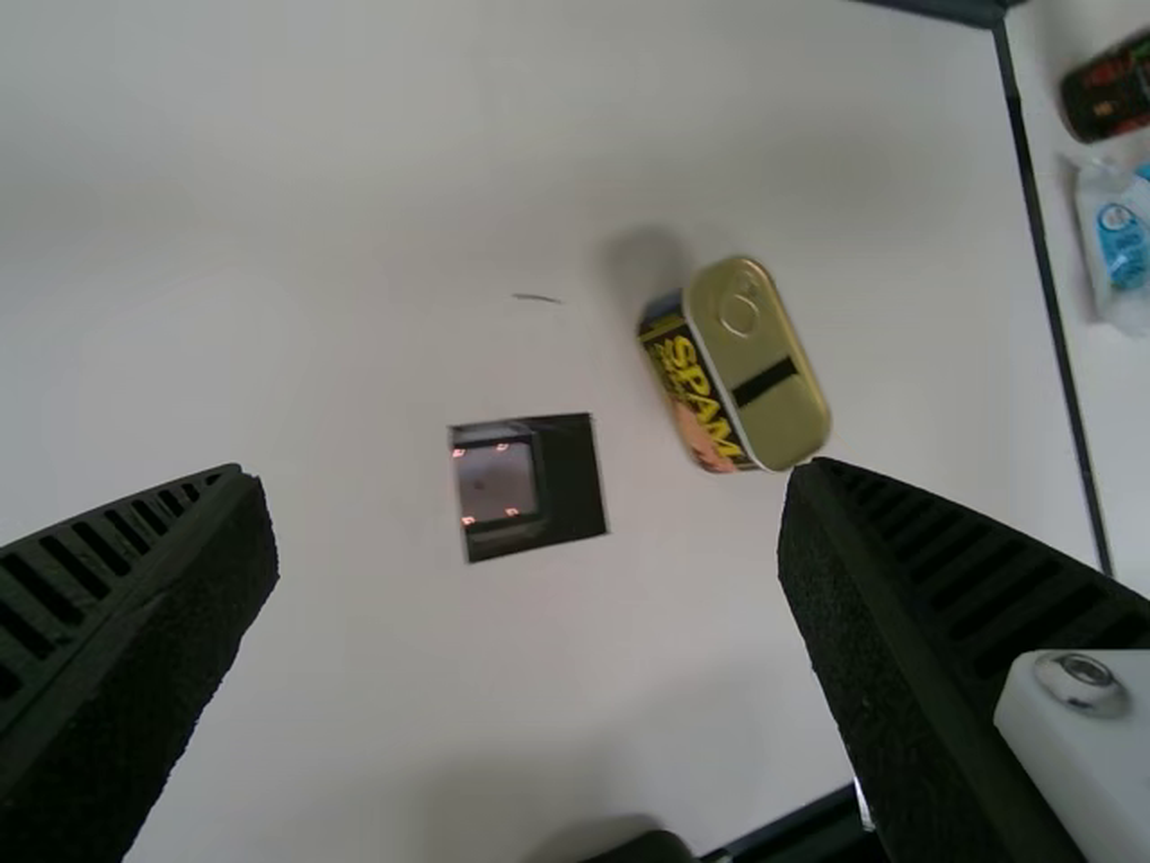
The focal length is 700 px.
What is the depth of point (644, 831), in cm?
33.3
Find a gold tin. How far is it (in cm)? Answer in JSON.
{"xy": [721, 342], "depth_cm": 32.4}
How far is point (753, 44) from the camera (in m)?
0.43
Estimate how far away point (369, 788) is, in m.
0.28
